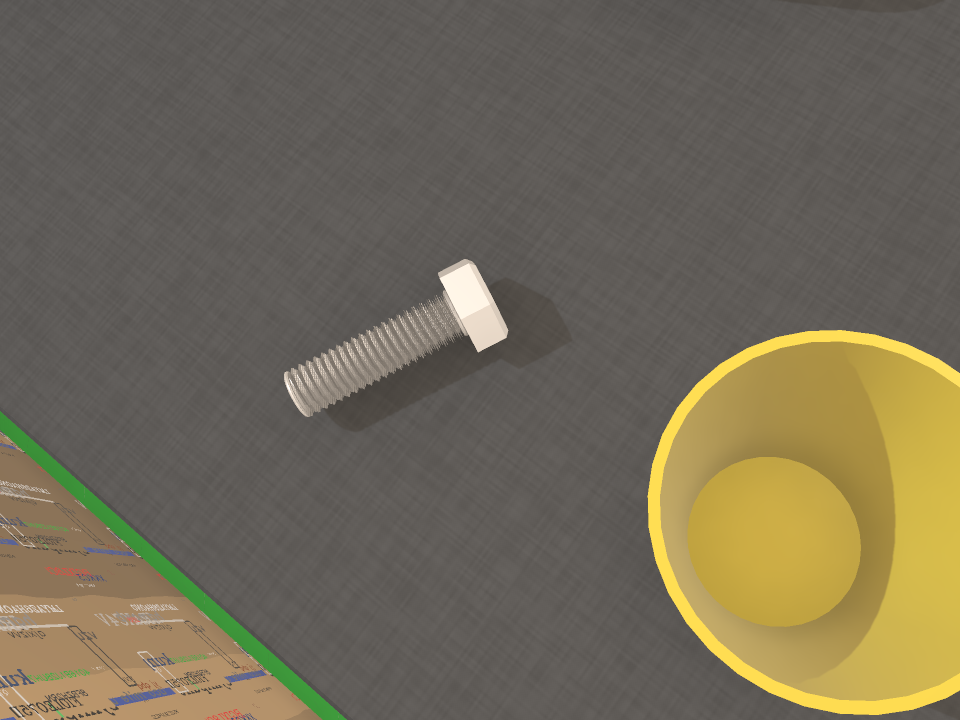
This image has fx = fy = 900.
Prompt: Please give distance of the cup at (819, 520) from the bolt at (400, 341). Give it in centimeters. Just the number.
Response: 16.2

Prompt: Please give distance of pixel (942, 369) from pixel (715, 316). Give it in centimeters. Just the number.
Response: 12.3

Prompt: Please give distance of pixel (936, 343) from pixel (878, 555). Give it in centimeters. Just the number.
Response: 8.5

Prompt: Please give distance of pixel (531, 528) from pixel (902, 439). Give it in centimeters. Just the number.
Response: 13.2

